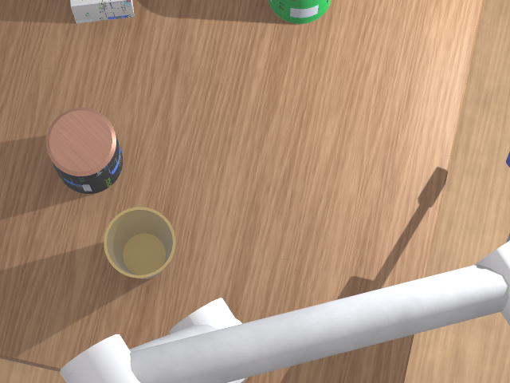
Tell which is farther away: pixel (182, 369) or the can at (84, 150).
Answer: can at (84, 150)
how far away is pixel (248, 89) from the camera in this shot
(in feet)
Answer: 6.9
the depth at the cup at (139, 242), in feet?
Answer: 6.8
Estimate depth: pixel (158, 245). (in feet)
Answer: 6.8
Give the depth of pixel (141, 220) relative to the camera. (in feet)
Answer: 6.6
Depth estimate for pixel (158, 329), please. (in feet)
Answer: 6.7
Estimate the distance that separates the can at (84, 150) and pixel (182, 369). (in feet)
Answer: 1.1
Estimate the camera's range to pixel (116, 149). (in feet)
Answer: 6.5
